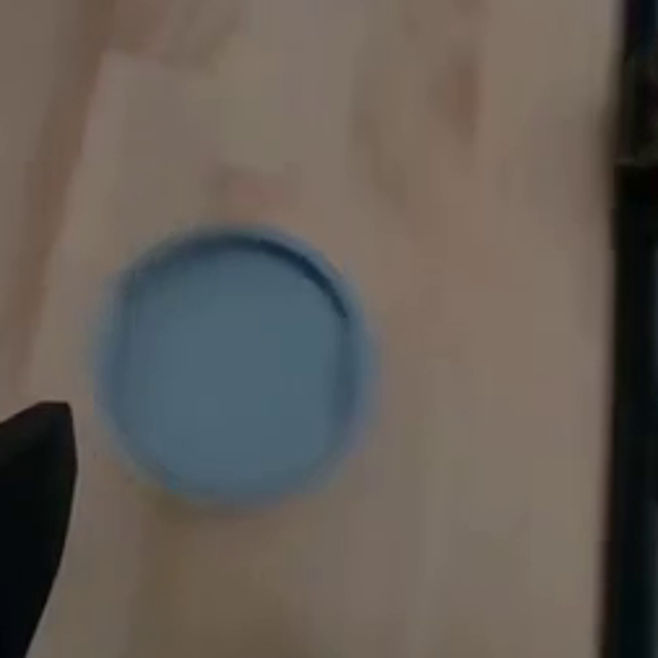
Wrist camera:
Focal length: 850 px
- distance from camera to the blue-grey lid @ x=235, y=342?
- ~7.9 inches
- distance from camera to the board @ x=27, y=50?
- ~11.5 inches
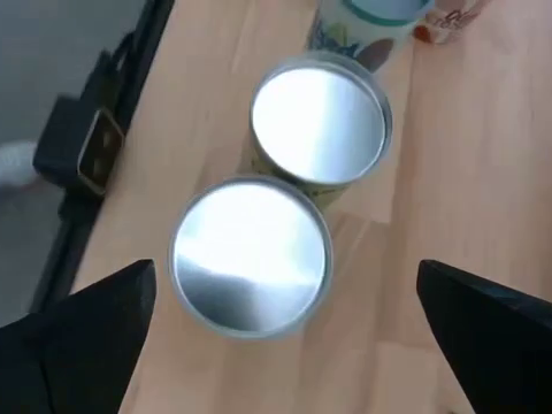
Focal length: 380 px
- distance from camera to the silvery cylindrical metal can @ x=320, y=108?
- ~6.7 inches
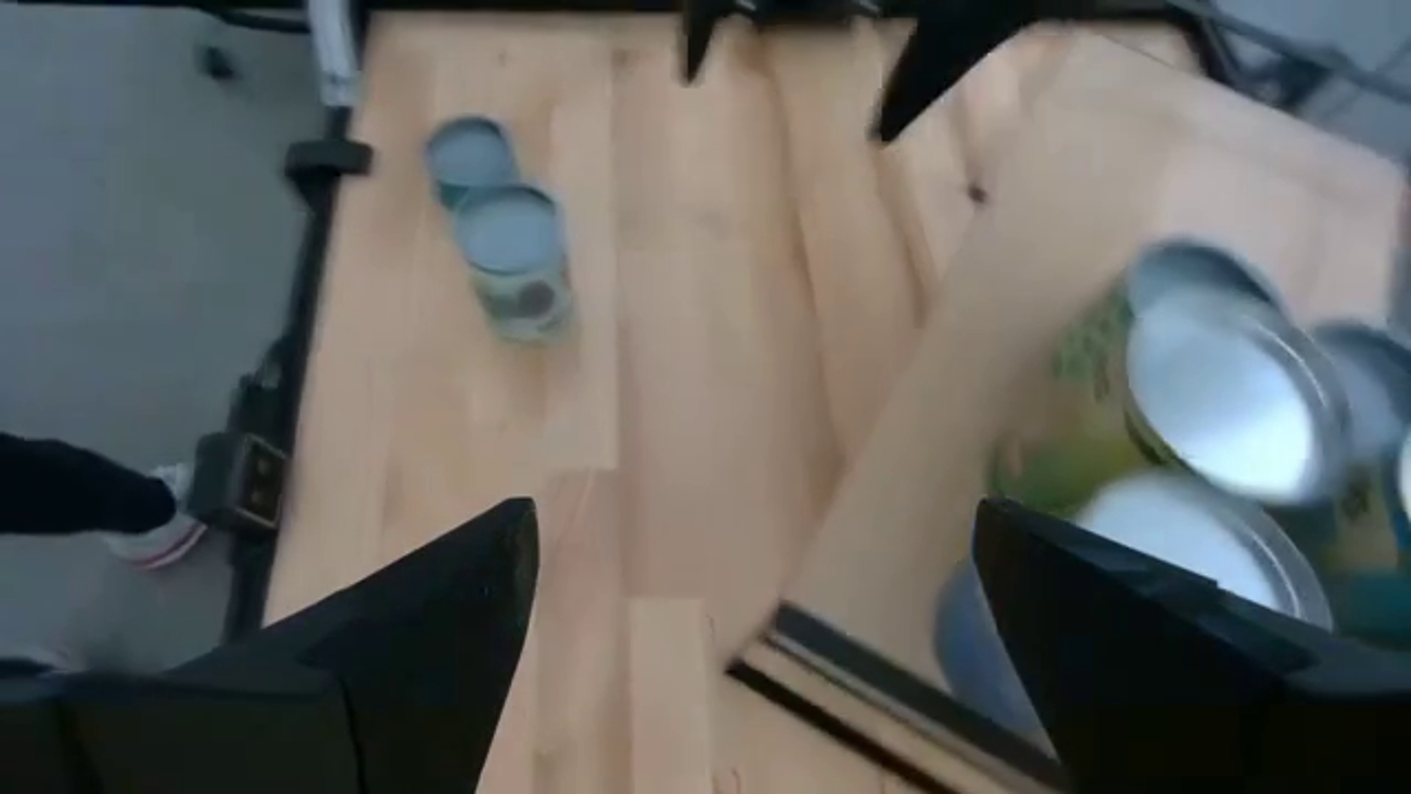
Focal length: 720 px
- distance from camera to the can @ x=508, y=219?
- ~16.6 inches
